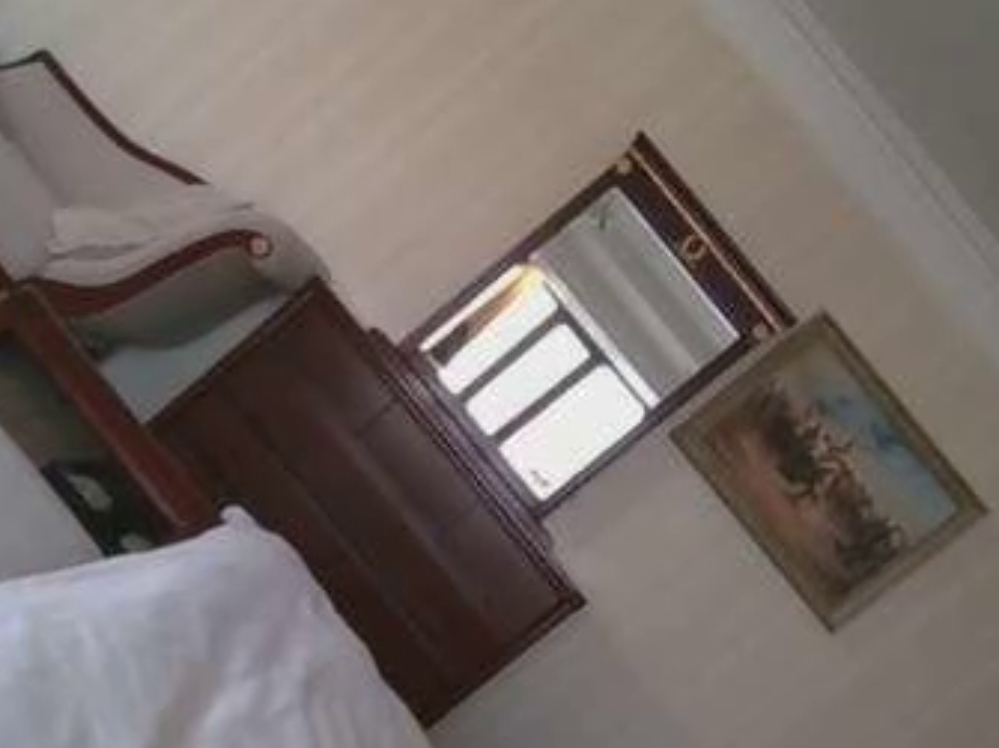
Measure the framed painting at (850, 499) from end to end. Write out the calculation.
True span ≈ 81.5 cm
Endpoints: (744, 369), (908, 570)
Span in the image = √((908 - 744)² + (570 - 369)²) = 259 px
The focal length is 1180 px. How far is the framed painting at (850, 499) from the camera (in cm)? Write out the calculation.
Depth = focal length × true span / span in the image = 1180 × 81.5 / 259 = 371.3 cm
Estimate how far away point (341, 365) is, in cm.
325.5
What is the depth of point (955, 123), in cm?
323.5
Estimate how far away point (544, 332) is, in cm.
365.1
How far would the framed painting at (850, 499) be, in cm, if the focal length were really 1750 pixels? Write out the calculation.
Depth = focal length × true span / span in the image = 1750 × 81.5 / 259 = 550.7 cm
